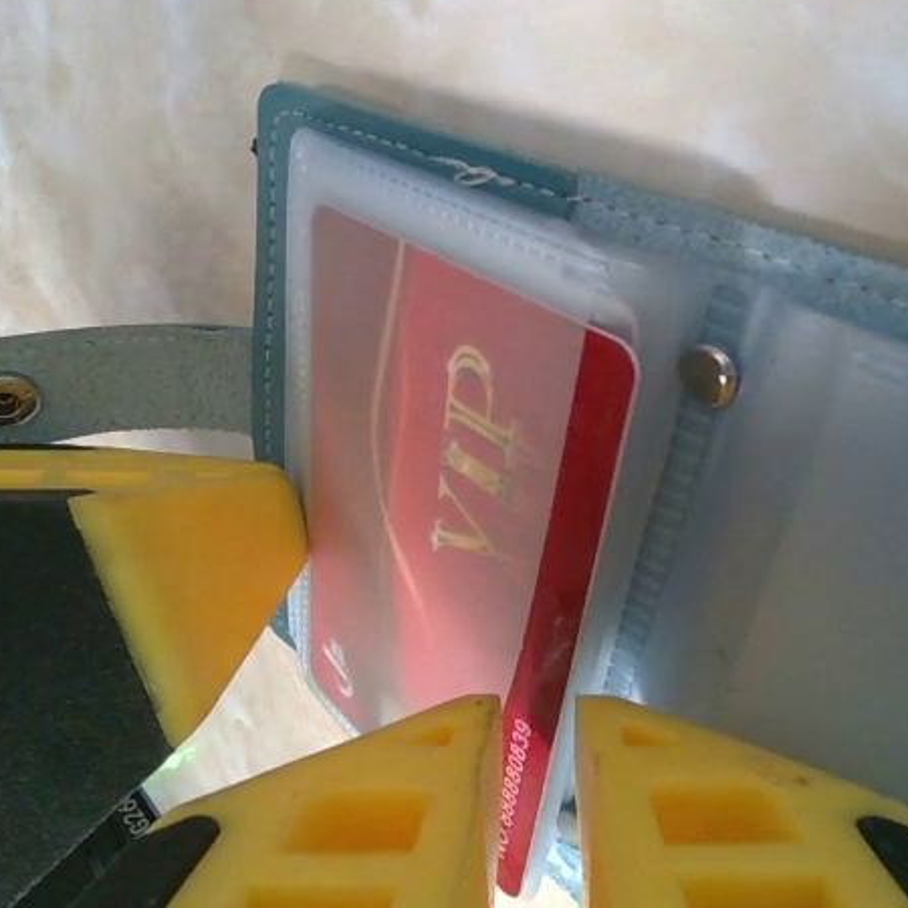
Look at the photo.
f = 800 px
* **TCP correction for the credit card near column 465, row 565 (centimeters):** left: 0.9 and up: 1.4
